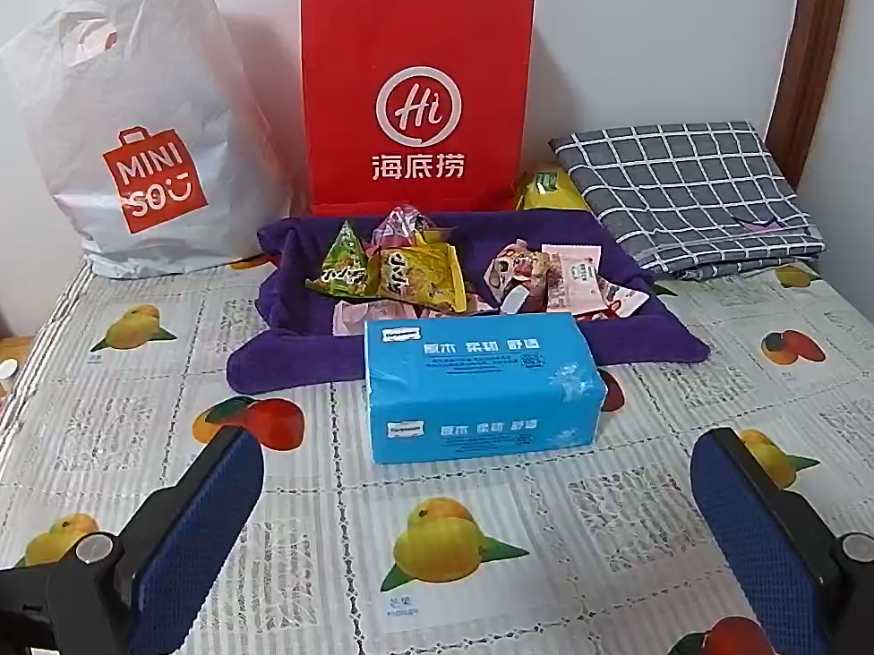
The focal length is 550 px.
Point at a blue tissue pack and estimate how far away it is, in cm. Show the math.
Pixel: (464, 386)
Edge pixels: (367, 393), (602, 380)
Size in pixels = √((602 − 367)² + (393 − 380)²) = 235 px
Real size ≈ 15.1 cm
Distance from the camera = focal length × real size / size in pixels = 550 × 15.1 / 235 = 35.3 cm
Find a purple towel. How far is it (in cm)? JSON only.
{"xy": [299, 350], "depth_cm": 39.3}
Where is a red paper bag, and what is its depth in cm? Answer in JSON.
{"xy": [414, 75], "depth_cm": 50.4}
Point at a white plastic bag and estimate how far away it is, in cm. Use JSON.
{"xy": [145, 123], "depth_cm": 42.0}
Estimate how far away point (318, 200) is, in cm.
55.9
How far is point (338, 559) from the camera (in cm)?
28.2
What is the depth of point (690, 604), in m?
0.263
